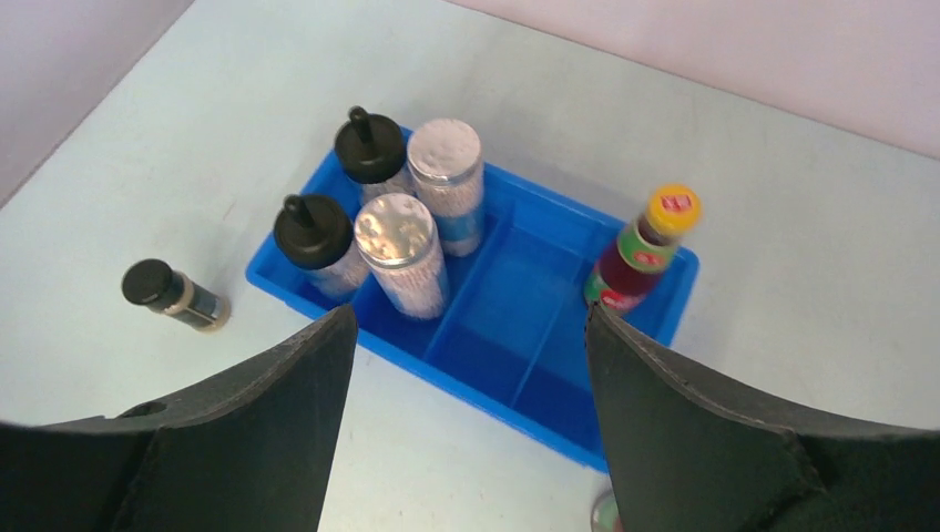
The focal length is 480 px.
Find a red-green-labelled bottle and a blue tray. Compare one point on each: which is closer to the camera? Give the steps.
Red-green-labelled bottle: at (634, 261), depth ≈ 34.7 cm
Blue tray: at (498, 354), depth ≈ 45.8 cm
Depths: 34.7 < 45.8
Closer to the camera: red-green-labelled bottle
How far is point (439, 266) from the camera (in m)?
0.388
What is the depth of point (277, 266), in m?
0.438
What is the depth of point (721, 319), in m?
0.469
